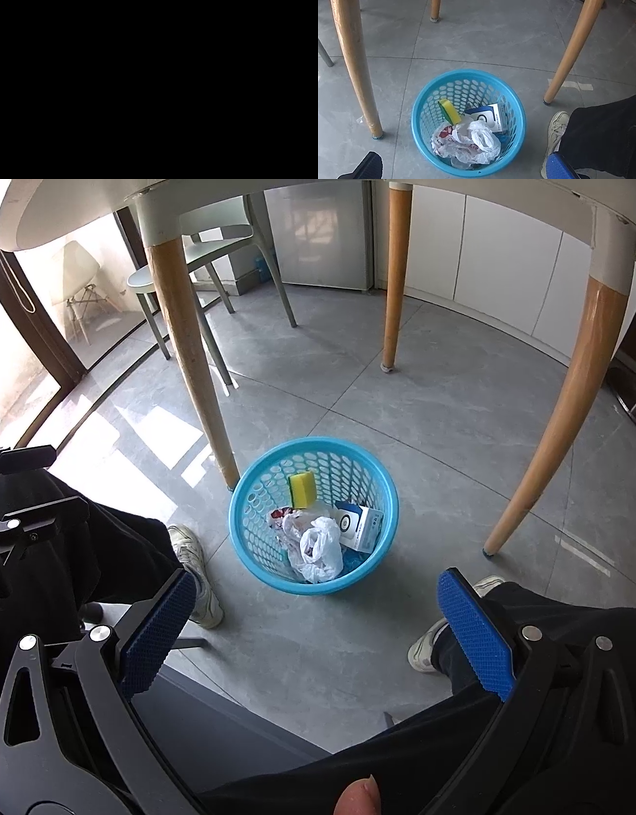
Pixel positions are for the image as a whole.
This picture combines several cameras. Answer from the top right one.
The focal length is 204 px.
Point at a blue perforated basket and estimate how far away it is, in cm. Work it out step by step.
Position in the image: (424, 108)
Opposite edges: (413, 105), (523, 141)
Span in pixels = √((523 − 413)² + (141 − 105)²) = 116 px
True span ≈ 26.1 cm
Depth = focal length × true span ÷ span in pixels = 204 × 26.1 ÷ 116 = 45.9 cm
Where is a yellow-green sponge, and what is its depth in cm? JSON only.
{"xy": [448, 110], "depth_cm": 47.4}
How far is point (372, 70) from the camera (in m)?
0.78
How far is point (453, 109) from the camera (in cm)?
47.7
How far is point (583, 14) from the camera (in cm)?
41.1
